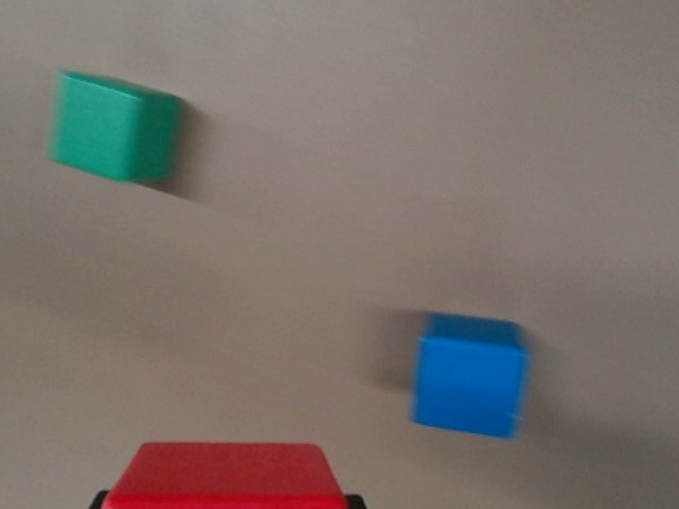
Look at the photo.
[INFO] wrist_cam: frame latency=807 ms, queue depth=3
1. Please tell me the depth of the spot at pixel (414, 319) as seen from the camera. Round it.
Around 0.36 m.
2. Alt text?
A green cube and a blue cube on a plain surface, with a red object at the bottom edge.
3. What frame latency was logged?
The logged frame latency was 807 ms.
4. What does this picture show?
A slightly blurry view of a green cube and a blue cube on a plain greyish-brown surface, with part of a red object between dark tips at the bottom.
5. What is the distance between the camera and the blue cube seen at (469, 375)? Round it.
Around 0.32 m.
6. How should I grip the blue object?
By two opposite flat sides.
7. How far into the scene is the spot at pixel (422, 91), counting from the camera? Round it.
Around 0.34 m.
